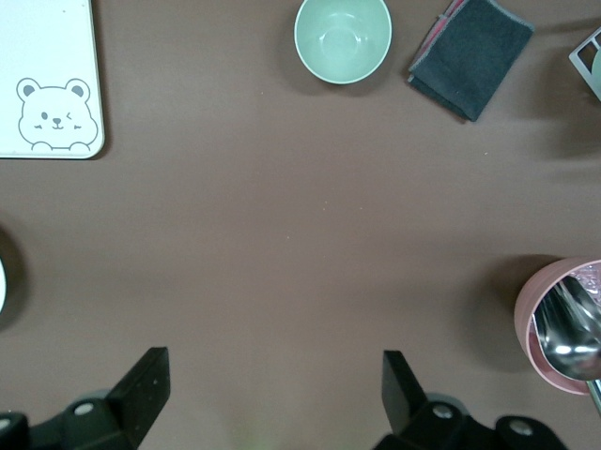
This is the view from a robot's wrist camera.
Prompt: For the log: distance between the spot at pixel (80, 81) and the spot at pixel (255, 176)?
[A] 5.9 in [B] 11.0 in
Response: B

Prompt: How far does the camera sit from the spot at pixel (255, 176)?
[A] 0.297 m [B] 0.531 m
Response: B

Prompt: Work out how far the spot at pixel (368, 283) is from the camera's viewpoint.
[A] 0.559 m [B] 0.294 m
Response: A

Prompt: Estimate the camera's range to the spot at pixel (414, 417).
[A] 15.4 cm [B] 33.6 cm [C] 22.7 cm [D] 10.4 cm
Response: D

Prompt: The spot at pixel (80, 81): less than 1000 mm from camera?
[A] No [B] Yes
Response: B

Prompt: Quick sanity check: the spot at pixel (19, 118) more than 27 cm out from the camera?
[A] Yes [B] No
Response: A

